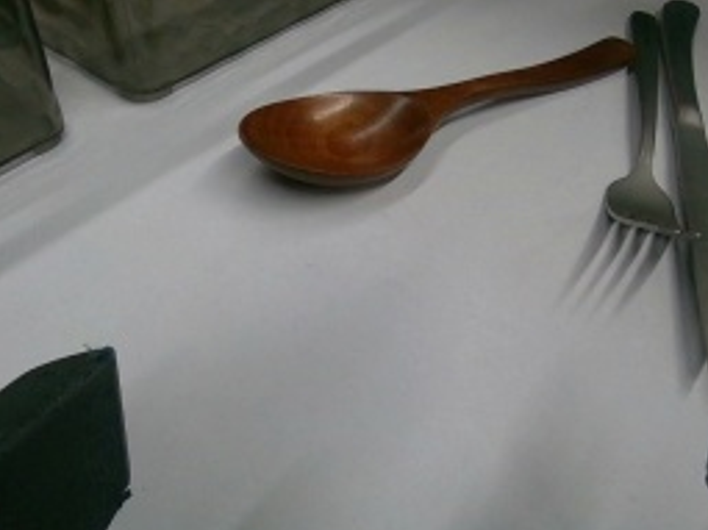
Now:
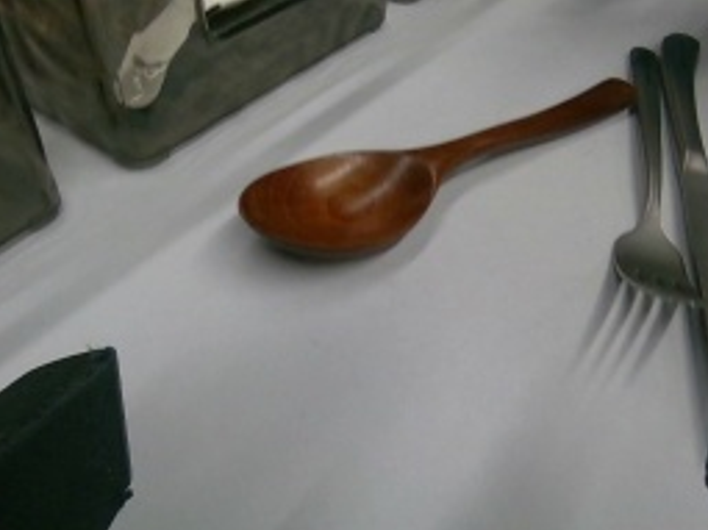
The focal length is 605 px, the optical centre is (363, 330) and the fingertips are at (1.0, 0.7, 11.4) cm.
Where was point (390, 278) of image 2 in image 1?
[386, 210]
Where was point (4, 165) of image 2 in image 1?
[8, 85]
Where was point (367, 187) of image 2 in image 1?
[365, 124]
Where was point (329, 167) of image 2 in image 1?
[326, 104]
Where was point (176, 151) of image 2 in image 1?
[179, 87]
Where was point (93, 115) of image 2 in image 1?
[99, 50]
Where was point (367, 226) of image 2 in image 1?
[365, 159]
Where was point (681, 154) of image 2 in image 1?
[676, 109]
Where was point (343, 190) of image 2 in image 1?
[341, 126]
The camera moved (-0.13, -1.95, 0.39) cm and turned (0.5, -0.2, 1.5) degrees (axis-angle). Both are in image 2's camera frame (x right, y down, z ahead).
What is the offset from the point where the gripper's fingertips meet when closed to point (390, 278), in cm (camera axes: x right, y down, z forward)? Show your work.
Match in image 1: (386, 210)
Lens distortion: small
With the camera's turn undone = (386, 210) rotated by (-0.5, 0.2, -1.5) degrees = (385, 215)
Shift in y = 215 - 278 = -63 px
Pixels from centre = 215 - 330 = -115 px
Depth = (focal length * move down - pixels from centre * move ahead) / shift = (605 * (-1.95) - (-115) * 0.39) / (-63) = (-1179.75 - (-44.85)) / (-63) = -1134.9 / (-63) = 18.0 cm
Right of the camera = (x - centre x) * depth / focal length = (390 - 363) * 18.0 / 605 = 0.8 cm
Down from the camera = (y - centre y) * depth / focal length = (278 - 330) * 18.0 / 605 = -1.5 cm
Offset = (right, down, depth) - fingertips = (0.8, -1.5, 18.0) - (1.0, 0.7, 11.4) = (-0.2, -2.2, 6.6) cm
Between the fingers? no
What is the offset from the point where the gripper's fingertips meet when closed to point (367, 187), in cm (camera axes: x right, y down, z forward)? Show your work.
Match in image 1: (365, 124)
Lens distortion: small
With the camera's turn undone = (365, 124) rotated by (-0.5, 0.2, -1.5) degrees = (362, 130)
Shift in y = 130 - 187 = -57 px
Pixels from centre = 130 - 330 = -200 px
Depth = (focal length * move down - pixels from centre * move ahead) / shift = (605 * (-1.95) - (-200) * 0.39) / (-57) = (-1179.75 - (-78)) / (-57) = -1101.75 / (-57) = 19.3 cm
Right of the camera = (x - centre x) * depth / focal length = (367 - 363) * 19.3 / 605 = 0.1 cm
Down from the camera = (y - centre y) * depth / focal length = (187 - 330) * 19.3 / 605 = -4.6 cm
Offset = (right, down, depth) - fingertips = (0.1, -4.6, 19.3) - (1.0, 0.7, 11.4) = (-0.9, -5.3, 7.9) cm
Between the fingers? no
